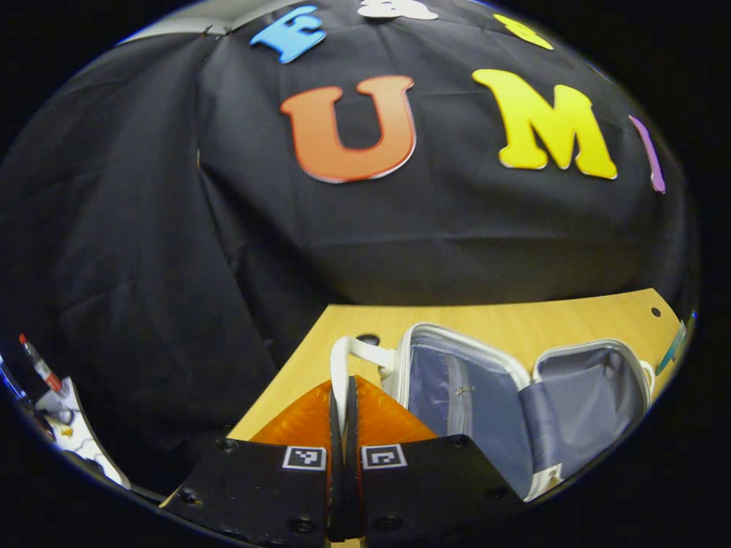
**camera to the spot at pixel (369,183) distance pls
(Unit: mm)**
443 mm

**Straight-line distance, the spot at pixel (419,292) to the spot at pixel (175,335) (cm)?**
57.1 cm

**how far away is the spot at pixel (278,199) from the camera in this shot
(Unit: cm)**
48.0 cm

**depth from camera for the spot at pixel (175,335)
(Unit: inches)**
16.1 in

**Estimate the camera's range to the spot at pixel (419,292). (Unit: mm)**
516 mm

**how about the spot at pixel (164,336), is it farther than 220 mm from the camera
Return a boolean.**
True

